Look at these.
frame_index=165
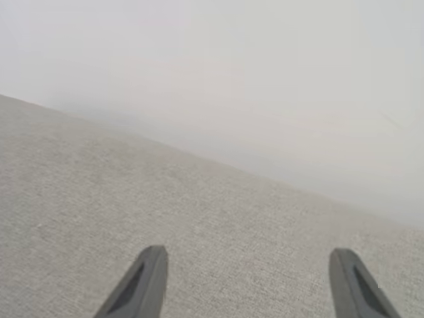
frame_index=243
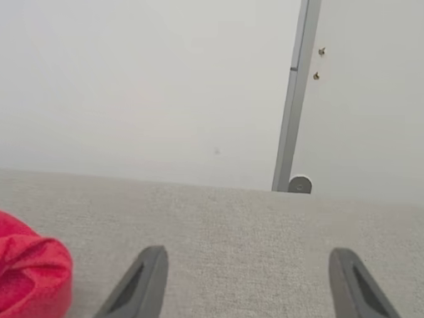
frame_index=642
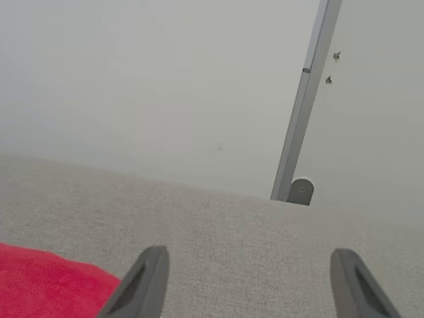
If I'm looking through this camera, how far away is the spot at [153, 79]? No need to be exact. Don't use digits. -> Sixty-one centimetres.
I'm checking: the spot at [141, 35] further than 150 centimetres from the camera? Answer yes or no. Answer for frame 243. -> No.
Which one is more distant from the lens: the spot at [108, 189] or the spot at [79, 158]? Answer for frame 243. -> The spot at [79, 158].
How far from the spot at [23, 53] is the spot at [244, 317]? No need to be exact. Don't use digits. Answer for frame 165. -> Sixty-seven centimetres.
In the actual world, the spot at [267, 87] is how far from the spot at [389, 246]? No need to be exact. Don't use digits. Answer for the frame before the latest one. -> Thirty-two centimetres.
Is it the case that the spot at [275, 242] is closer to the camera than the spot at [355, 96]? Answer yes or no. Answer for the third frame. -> Yes.
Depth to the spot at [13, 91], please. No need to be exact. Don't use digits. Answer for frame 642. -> Sixty-four centimetres.
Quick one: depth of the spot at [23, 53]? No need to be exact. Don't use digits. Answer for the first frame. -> Seventy-four centimetres.
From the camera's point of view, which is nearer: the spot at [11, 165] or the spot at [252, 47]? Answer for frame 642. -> The spot at [11, 165].
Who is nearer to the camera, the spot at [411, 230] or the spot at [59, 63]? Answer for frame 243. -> The spot at [411, 230].
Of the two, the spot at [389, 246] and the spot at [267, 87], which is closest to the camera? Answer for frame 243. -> The spot at [389, 246].
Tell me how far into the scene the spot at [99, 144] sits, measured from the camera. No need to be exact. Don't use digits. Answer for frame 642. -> Sixty-seven centimetres.
